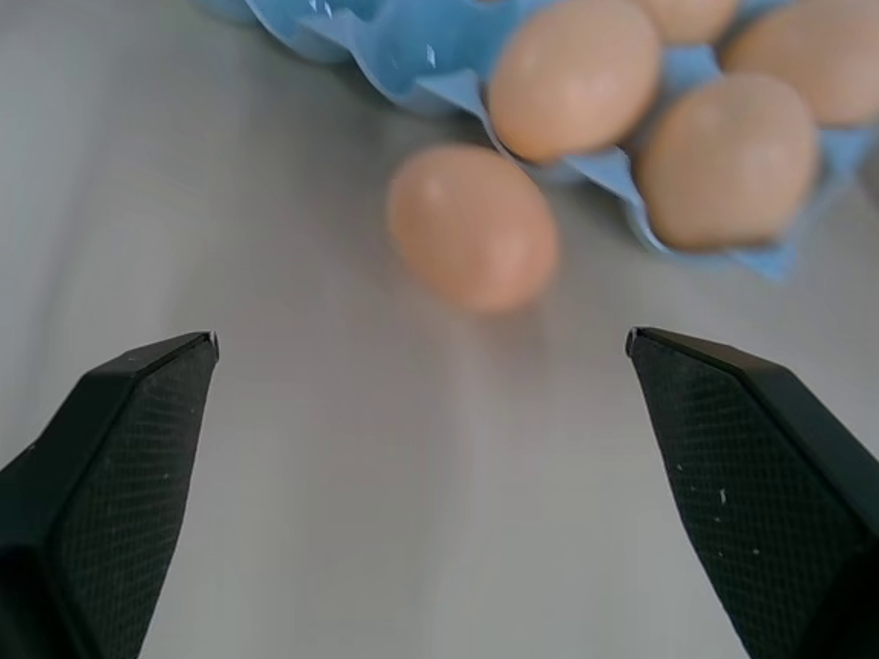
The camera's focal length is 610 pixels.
In reality, the egg seen at column 470, row 221 is 51 mm wide.
The camera's distance to the egg seen at column 470, row 221 comes out to 152 mm.
